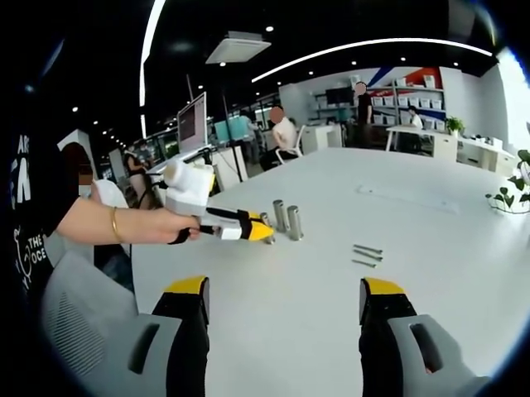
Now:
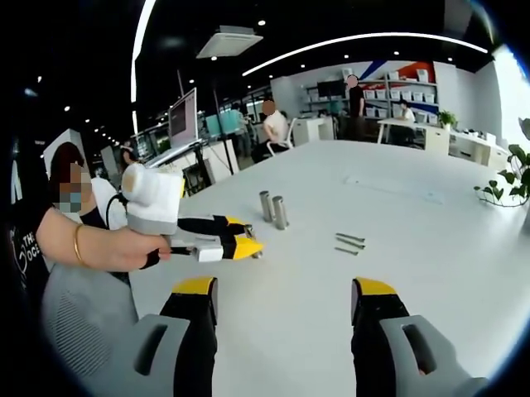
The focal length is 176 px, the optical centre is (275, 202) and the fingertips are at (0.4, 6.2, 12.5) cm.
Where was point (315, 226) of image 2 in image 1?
[330, 236]
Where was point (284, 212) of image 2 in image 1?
[299, 222]
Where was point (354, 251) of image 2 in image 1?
[371, 264]
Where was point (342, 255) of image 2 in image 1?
[359, 268]
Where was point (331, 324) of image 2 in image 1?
[339, 332]
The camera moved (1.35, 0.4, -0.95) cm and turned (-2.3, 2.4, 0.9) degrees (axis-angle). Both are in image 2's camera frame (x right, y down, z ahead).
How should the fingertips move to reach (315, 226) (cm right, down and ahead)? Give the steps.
Same point in image 1: (330, 236)
Lens distortion: small
Corrected for the turn = (330, 236) rotated by (2.3, -2.4, -0.9) degrees = (322, 228)
Parallax in x = 322 − 315 = 7 px, too small to triangulate
Depth ≈ 33.1 cm
Right of the camera = (x − centre x) × depth / focal length = (315 − 275) × 33.1 / 176 = 7.5 cm
Down from the camera = (y − centre y) × depth / focal length = (226 − 202) × 33.1 / 176 = 4.5 cm
Offset = (right, down, depth) − fingertips = (7.5, 4.5, 33.1) − (0.4, 6.2, 12.5) = (7.1, -1.7, 20.6) cm
Between the fingers? no
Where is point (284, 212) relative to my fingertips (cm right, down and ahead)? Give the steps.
Same point in image 1: (299, 222)
Lens distortion: small
Corrected for the turn = (299, 222) rotated by (2.3, -2.4, -0.9) degrees = (292, 214)
Parallax in x = 292 − 284 = 8 px, too small to triangulate
Depth ≈ 32.9 cm
Right of the camera = (x − centre x) × depth / focal length = (284 − 275) × 32.9 / 176 = 1.7 cm
Down from the camera = (y − centre y) × depth / focal length = (212 − 202) × 32.9 / 176 = 1.9 cm
Offset = (right, down, depth) − fingertips = (1.7, 1.9, 32.9) − (0.4, 6.2, 12.5) = (1.3, -4.3, 20.4) cm
Between the fingers? no
